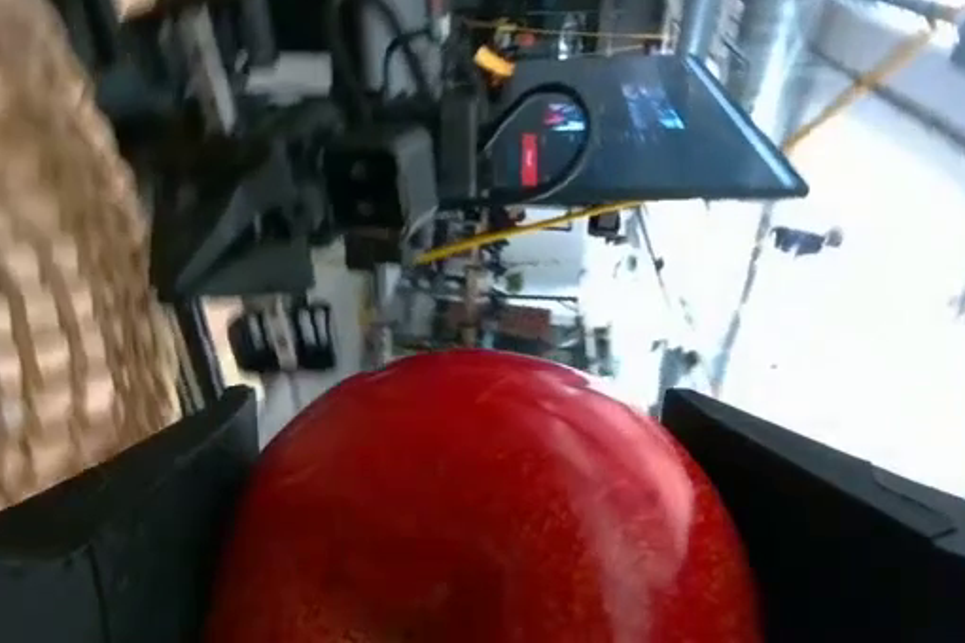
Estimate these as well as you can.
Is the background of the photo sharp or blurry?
Blurry
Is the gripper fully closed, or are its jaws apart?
Jaws apart, around an object
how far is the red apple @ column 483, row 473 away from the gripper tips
roughly 4cm
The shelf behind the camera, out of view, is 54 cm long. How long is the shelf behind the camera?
The shelf behind the camera is 54 cm long.
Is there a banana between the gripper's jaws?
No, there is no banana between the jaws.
